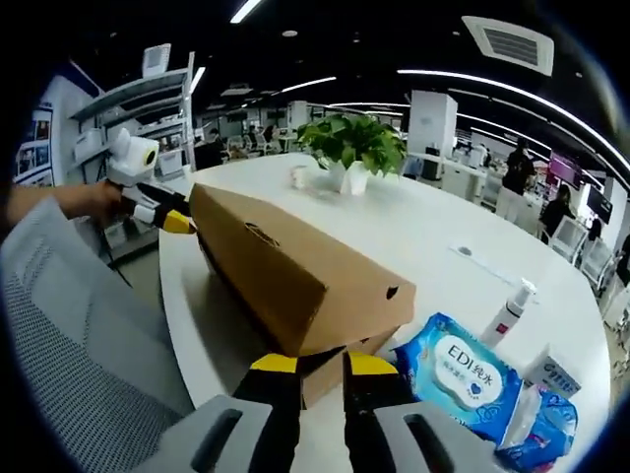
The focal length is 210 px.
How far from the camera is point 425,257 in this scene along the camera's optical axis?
410 mm

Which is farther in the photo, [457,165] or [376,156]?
[457,165]

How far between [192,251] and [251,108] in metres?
6.839

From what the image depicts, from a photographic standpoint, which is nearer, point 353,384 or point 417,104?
point 353,384

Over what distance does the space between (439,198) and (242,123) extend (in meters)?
6.560

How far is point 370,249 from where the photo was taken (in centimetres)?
42.6

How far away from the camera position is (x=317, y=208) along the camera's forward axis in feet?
1.963

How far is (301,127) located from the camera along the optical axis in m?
0.620

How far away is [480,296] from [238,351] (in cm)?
41.5

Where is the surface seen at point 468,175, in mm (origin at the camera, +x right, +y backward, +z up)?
(2054, -2284, 1106)

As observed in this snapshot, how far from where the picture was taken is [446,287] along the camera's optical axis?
332mm

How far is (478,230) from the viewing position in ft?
1.828

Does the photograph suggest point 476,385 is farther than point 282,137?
No

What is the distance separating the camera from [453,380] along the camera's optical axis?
0.158 meters

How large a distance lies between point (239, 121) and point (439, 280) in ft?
22.773

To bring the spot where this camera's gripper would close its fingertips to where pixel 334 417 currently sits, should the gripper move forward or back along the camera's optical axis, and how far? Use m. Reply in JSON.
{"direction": "forward", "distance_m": 0.037}

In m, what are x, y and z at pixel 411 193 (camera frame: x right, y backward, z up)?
(0.379, -0.809, 0.257)

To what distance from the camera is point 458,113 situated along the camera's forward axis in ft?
13.136

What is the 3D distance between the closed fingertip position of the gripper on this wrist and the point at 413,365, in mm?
111

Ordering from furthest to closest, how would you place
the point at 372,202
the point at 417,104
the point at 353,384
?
the point at 417,104, the point at 372,202, the point at 353,384

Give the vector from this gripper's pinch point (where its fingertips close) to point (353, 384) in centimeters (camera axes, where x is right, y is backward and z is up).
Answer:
(0.1, 5.4, 0.1)

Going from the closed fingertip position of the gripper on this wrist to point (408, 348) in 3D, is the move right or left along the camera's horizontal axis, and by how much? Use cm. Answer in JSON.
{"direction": "right", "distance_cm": 7.7}

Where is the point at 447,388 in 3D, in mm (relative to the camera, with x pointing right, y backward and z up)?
(127, -152, -139)

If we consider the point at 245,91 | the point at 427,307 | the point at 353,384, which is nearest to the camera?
the point at 353,384

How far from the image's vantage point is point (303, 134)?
0.612 m

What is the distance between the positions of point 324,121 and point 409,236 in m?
0.459

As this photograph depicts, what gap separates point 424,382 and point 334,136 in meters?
0.654
